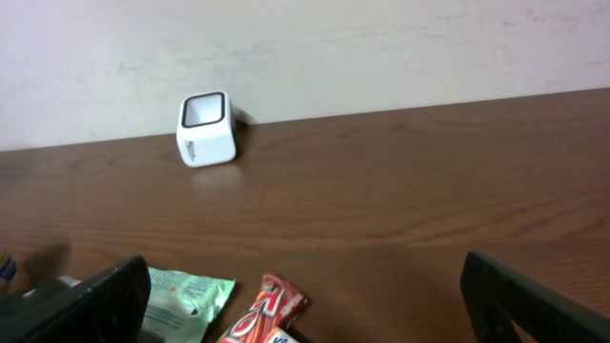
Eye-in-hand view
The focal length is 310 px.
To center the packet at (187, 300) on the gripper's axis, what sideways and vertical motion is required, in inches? To center the packet at (187, 300) on the tool axis, the gripper moves 3.8 in to the left and 5.3 in down.
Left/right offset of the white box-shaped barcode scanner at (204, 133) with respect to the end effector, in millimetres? Close to 152 mm to the left.
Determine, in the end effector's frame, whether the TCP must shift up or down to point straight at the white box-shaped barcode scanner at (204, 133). To aim directly at the white box-shaped barcode scanner at (204, 133), the end effector must shift, in its own frame, down.
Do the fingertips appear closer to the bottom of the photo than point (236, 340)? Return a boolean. False.
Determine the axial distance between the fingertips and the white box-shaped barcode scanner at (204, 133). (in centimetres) 38.0 cm.
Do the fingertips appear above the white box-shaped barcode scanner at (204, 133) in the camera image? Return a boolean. False.
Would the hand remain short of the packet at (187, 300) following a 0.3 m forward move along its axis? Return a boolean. false
